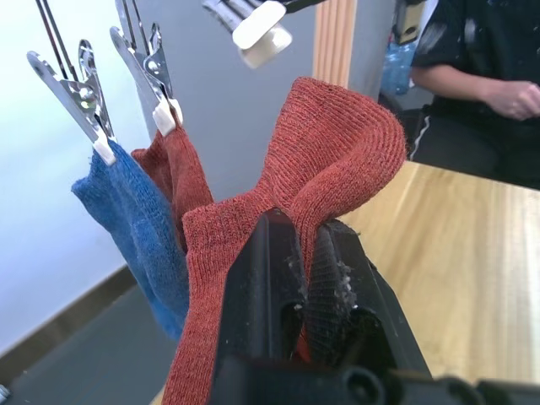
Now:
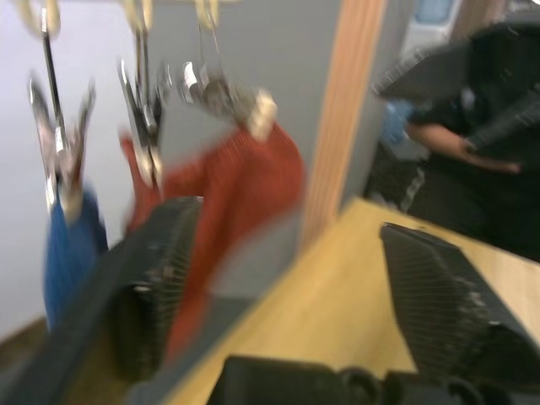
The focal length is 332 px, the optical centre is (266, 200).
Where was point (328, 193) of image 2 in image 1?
hidden
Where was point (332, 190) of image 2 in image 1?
hidden
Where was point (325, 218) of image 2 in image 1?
hidden
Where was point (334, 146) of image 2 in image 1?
hidden
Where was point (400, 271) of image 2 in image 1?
on the gripper
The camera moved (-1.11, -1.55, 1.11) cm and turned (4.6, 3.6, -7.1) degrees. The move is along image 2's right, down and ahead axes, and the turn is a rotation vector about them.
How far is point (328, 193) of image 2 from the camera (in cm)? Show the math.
In image 1: hidden, so can't triangulate
Estimated depth ≈ 55.8 cm
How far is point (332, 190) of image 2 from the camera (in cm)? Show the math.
In image 1: hidden, so can't triangulate
Estimated depth ≈ 55.2 cm
